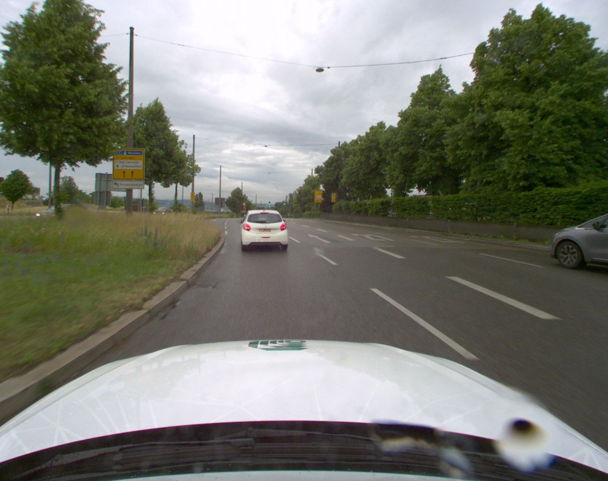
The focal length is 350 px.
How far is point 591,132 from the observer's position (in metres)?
19.5

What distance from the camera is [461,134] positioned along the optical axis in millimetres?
23407

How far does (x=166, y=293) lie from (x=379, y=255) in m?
7.42

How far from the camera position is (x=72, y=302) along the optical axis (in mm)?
4802

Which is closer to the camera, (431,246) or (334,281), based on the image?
(334,281)

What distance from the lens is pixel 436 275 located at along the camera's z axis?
27.5ft

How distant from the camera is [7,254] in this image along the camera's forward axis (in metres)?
8.35

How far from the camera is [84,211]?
52.5 feet

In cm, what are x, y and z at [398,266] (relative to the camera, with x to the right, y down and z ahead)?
(240, 63, 965)

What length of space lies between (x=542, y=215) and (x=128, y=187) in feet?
70.5

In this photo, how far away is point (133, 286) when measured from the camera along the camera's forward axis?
6080 mm

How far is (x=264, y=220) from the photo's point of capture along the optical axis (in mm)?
11857

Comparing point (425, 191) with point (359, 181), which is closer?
point (425, 191)

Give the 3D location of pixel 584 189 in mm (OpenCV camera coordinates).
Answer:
(11872, -2220, 16157)

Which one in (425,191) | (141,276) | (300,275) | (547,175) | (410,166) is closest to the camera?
(141,276)

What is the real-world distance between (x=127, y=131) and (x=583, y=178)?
74.0ft

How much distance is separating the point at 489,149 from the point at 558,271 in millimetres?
14432

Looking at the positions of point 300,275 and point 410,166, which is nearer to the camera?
point 300,275

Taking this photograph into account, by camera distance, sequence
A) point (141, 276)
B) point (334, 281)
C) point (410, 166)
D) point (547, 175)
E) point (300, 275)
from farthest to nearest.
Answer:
point (410, 166)
point (547, 175)
point (300, 275)
point (334, 281)
point (141, 276)

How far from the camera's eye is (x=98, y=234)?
997 cm

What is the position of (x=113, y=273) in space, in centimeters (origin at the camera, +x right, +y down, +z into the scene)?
(-385, 66, 686)

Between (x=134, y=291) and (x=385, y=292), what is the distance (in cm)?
433

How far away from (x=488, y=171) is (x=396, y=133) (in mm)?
10892
